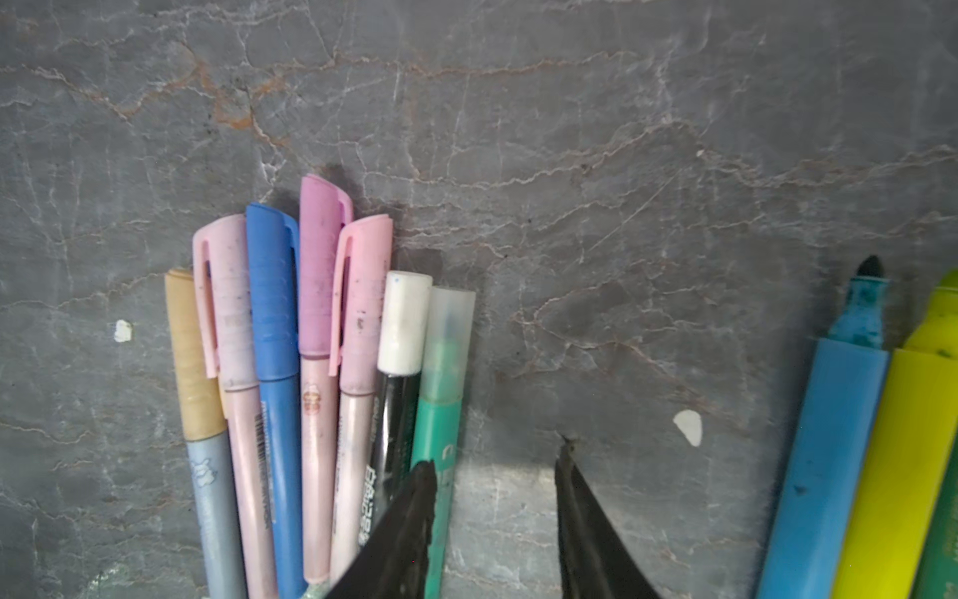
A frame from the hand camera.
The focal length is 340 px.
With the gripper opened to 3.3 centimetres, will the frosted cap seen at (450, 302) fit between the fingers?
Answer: Yes.
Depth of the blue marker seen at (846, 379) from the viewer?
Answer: Around 10.0 centimetres.
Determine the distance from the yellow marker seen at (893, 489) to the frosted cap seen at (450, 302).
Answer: Around 14.3 centimetres.
